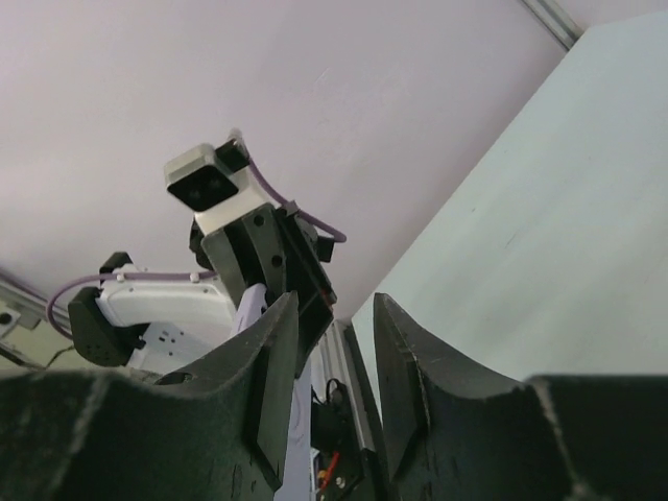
Looking at this photo, what's the depth of the point at (351, 51)? around 73.5 centimeters
Which is the closer of the two, the point at (150, 182) or the point at (368, 438)? the point at (368, 438)
I'd like the distance from the camera to the point at (579, 139). around 56.5 centimeters
What is the depth value of the point at (184, 173)? around 28.4 centimeters
How much distance separates the camera from the point at (301, 374)? around 25.3 centimeters
camera to the point at (438, 71) distance pls around 76.0 centimeters
Any idea how far the point at (579, 139) is from the point at (438, 71)? around 30.6 centimeters
how far apart the point at (368, 438) and the point at (351, 51) around 65.1 centimeters
